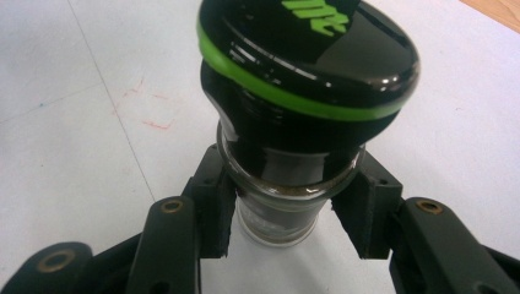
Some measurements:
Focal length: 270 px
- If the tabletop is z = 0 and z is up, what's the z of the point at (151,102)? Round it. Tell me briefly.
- Measured up from the tabletop, the point at (151,102) is at 0cm.
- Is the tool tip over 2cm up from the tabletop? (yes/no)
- yes
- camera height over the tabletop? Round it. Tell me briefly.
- The lens's height over the tabletop is 14cm.
